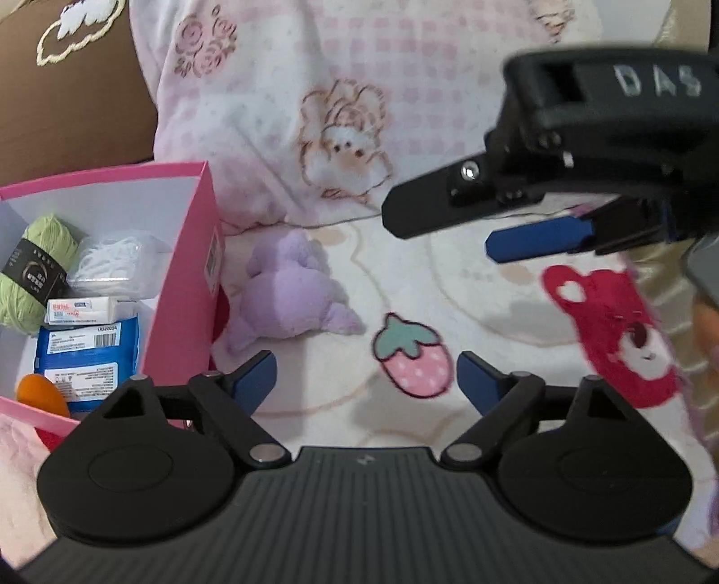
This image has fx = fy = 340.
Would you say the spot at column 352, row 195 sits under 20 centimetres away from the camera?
No

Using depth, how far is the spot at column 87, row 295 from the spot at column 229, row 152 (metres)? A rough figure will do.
0.19 metres

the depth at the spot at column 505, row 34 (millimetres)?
285 millimetres

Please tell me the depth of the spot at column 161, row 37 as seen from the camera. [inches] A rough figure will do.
9 inches

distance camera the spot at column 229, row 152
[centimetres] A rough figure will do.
27 centimetres

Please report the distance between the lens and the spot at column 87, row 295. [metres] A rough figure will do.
0.24 metres

